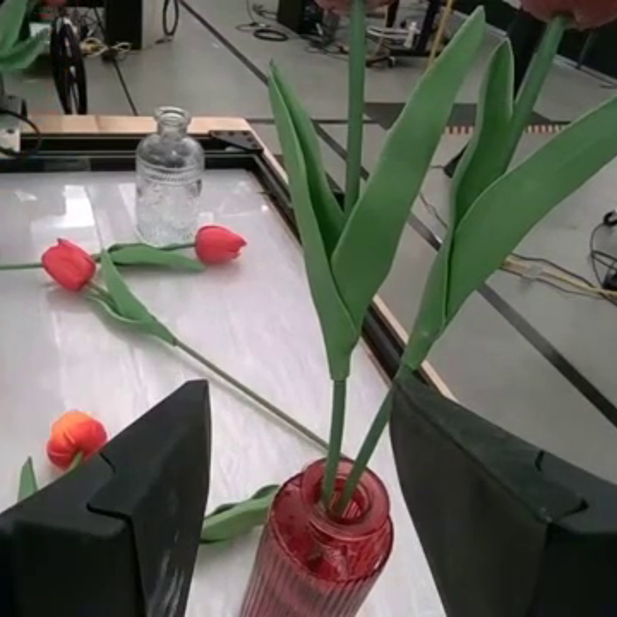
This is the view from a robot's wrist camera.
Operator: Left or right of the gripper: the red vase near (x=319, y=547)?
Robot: Right.
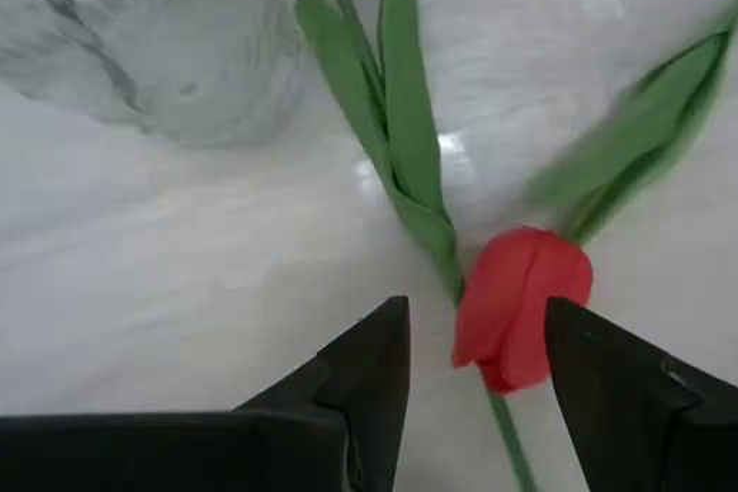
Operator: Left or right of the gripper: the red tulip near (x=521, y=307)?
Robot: Right.
